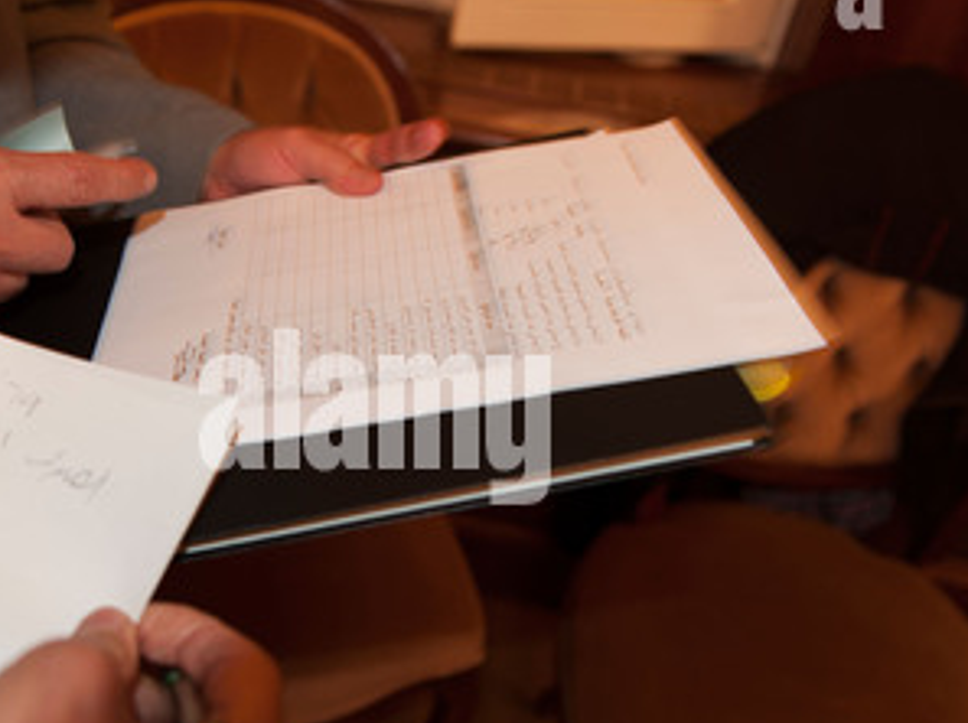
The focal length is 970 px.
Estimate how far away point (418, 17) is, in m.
1.01
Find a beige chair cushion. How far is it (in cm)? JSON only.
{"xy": [803, 714], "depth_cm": 66.5}
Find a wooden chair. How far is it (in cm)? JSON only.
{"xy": [265, 47], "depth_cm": 79.6}
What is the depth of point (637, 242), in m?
0.41
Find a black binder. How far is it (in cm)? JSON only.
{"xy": [409, 490], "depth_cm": 34.3}
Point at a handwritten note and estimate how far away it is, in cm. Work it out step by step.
Location: (464, 275)
Opposite edges: (118, 294), (764, 255)
Size in the image = sqrt((764 - 118)^2 + (294 - 255)^2) = 647 px
True size: about 28.0 cm
Depth = focal length * true size / size in the image = 970 * 28.0 / 647 = 42.0 cm
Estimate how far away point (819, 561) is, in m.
0.77
